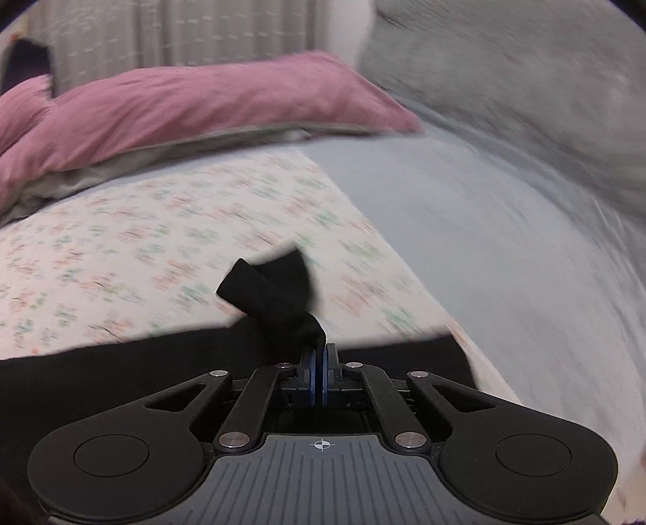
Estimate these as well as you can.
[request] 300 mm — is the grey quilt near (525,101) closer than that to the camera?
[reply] Nope
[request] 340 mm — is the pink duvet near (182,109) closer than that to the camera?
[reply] Nope
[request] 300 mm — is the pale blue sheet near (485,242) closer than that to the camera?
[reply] Nope
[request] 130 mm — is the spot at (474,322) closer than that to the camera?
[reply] Nope
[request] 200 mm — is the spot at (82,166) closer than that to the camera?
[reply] Nope
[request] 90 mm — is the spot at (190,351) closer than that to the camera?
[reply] Nope
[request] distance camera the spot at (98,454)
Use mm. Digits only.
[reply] 41
